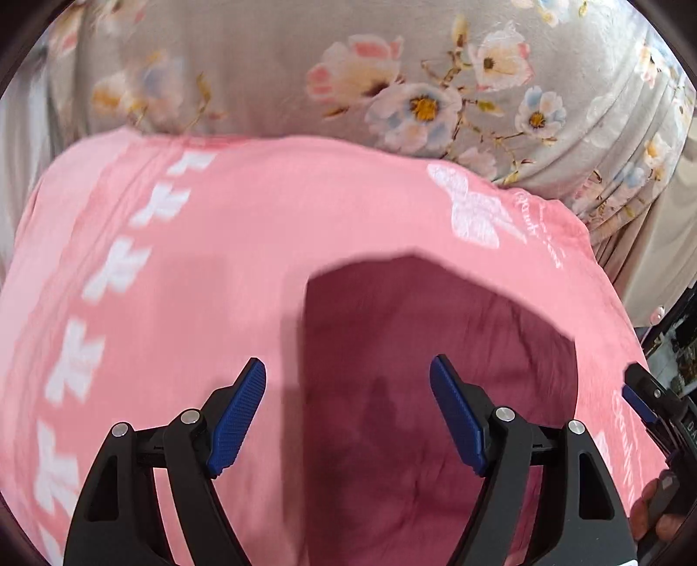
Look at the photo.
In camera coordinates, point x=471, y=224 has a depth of 47.2 cm.
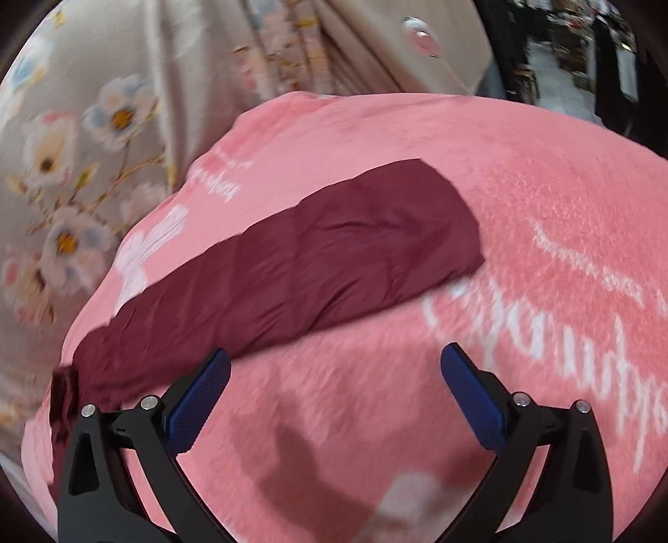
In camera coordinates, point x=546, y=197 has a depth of 12.8 cm.
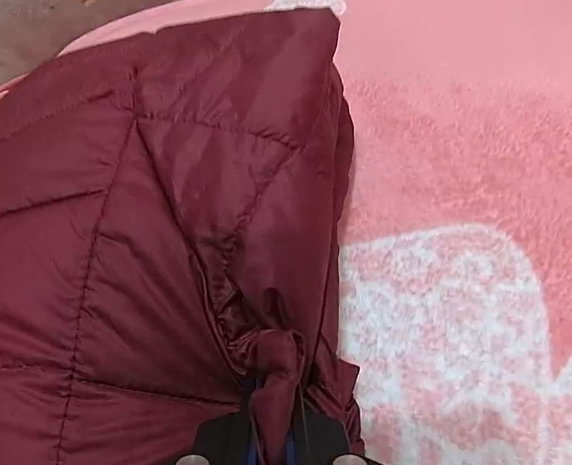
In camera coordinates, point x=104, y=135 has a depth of 14.5 cm.
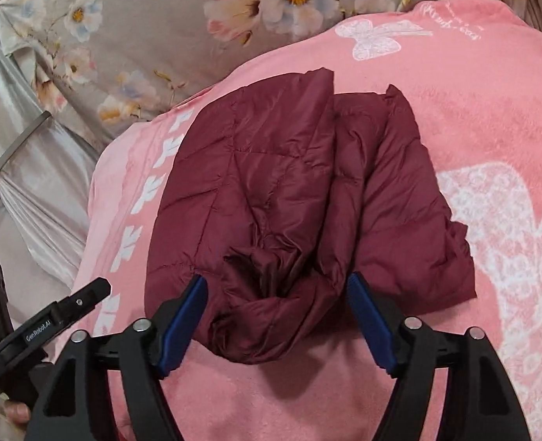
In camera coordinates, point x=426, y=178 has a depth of 15.4 cm.
